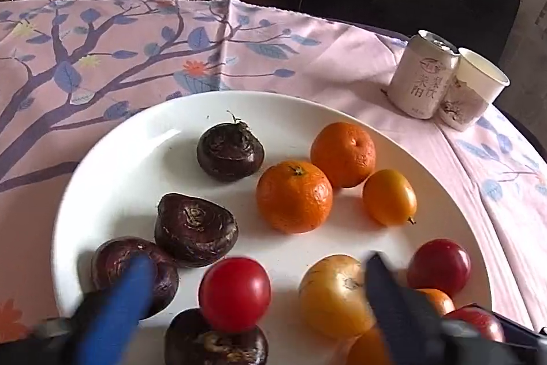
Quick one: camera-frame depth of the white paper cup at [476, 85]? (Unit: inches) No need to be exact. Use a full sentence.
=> Measured from the camera, the white paper cup at [476, 85] is 13 inches away.
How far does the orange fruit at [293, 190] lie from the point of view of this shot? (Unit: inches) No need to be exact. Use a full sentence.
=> The orange fruit at [293, 190] has a depth from the camera of 8 inches.
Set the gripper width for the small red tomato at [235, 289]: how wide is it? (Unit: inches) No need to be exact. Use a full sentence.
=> Width-wise, the small red tomato at [235, 289] comes in at 1 inch.
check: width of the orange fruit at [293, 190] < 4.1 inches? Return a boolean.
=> True
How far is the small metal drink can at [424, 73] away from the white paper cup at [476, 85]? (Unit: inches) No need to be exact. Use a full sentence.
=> A string stretched from the small metal drink can at [424, 73] to the white paper cup at [476, 85] would measure 3 inches.
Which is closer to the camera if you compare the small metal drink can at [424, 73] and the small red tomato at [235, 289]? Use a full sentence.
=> Between the small metal drink can at [424, 73] and the small red tomato at [235, 289], the one closer to the camera is the small red tomato.
